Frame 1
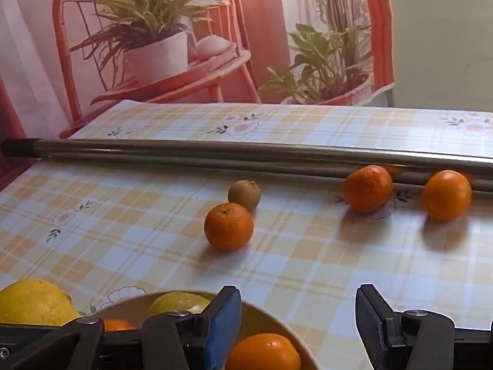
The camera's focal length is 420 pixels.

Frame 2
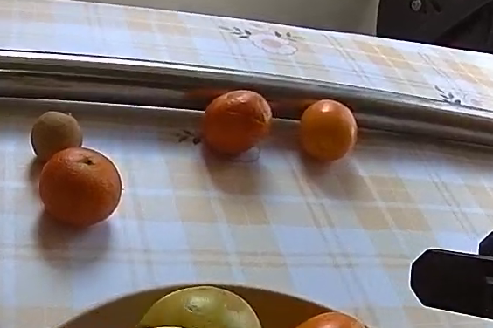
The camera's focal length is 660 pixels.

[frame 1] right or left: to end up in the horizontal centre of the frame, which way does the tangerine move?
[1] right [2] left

[2] left

